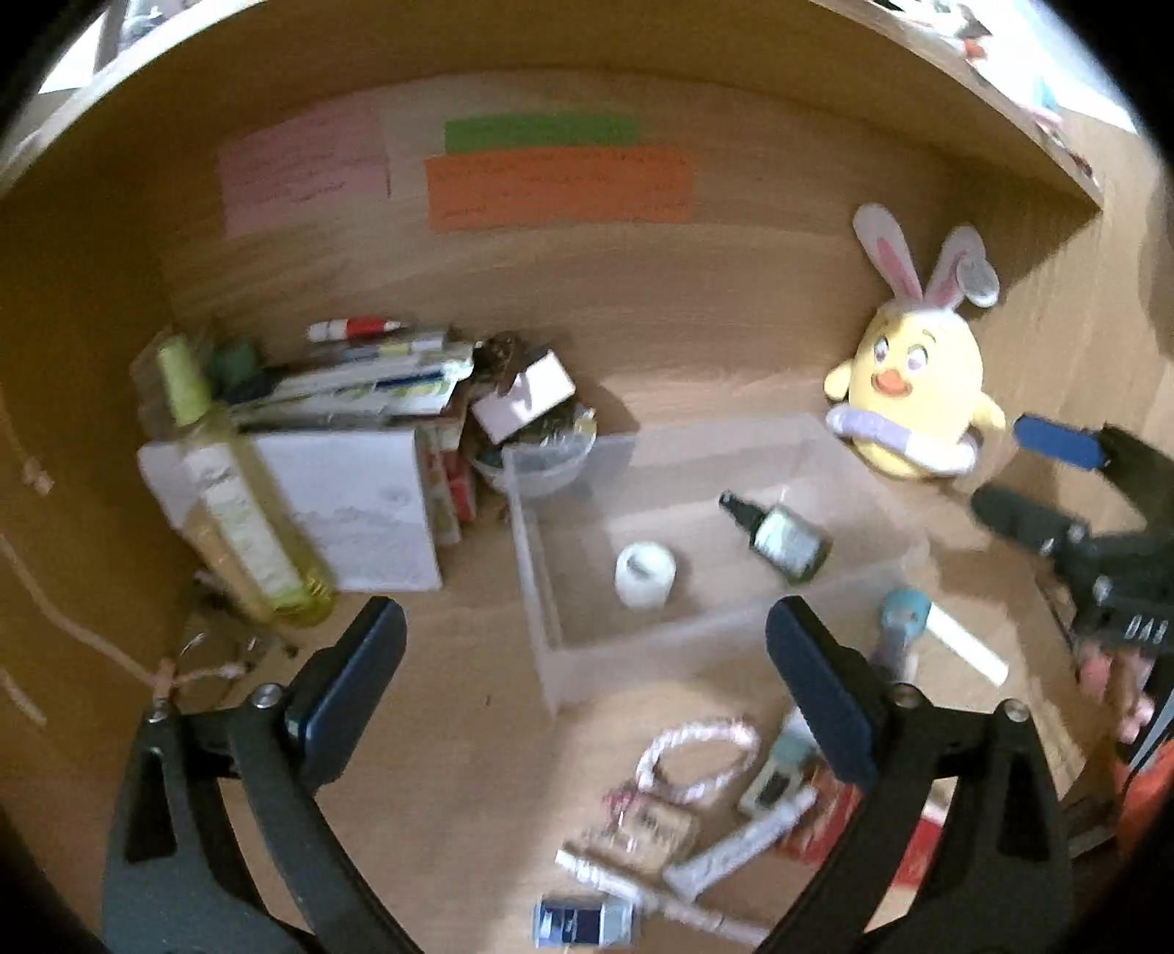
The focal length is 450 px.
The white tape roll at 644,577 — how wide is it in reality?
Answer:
39 millimetres
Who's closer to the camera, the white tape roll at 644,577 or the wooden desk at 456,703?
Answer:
the wooden desk
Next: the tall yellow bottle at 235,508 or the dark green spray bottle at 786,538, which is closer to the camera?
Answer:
the tall yellow bottle
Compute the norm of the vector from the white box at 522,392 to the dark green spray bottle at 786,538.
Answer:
216 millimetres
